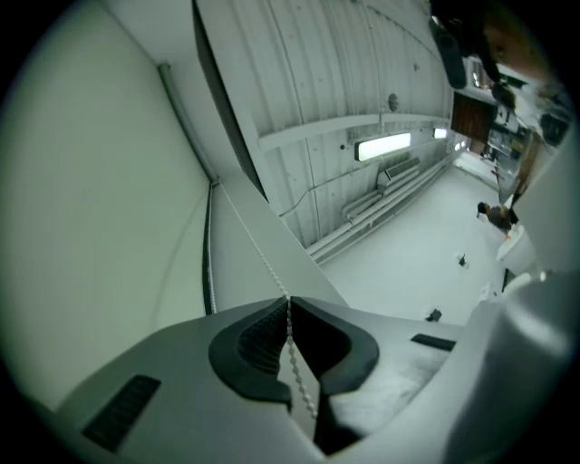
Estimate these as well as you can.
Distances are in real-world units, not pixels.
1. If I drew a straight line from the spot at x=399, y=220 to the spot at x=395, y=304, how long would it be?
Straight line: 1.47 m.
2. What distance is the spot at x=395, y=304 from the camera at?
It's 1.37 m away.
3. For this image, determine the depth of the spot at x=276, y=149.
The depth is 1.15 m.
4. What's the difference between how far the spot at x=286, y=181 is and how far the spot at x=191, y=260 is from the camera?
That's about 1.15 m.
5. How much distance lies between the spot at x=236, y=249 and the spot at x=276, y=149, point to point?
Roughly 1.14 m.
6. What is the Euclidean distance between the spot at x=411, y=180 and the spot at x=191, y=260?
I get 3.27 m.
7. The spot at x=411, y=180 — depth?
Its depth is about 2.03 m.
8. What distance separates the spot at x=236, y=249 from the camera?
I'd estimate 0.35 m.
